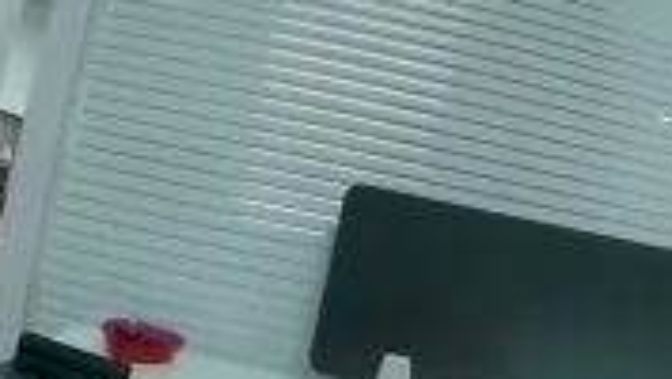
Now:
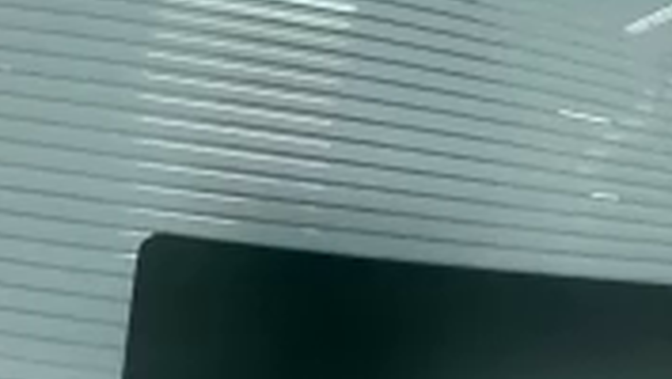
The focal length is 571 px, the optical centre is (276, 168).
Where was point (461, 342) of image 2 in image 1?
[565, 286]
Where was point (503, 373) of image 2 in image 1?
[594, 313]
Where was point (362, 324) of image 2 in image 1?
[495, 263]
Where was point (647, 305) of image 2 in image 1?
out of view
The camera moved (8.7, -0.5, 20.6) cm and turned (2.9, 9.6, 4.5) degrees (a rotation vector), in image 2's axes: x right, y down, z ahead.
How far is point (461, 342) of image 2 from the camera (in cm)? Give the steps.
Same point in image 1: (565, 286)
Lens distortion: too large to triangulate
Depth ~ 51.5 cm
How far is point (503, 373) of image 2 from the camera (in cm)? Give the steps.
Same point in image 1: (594, 313)
Lens distortion: too large to triangulate
Depth ~ 51.7 cm
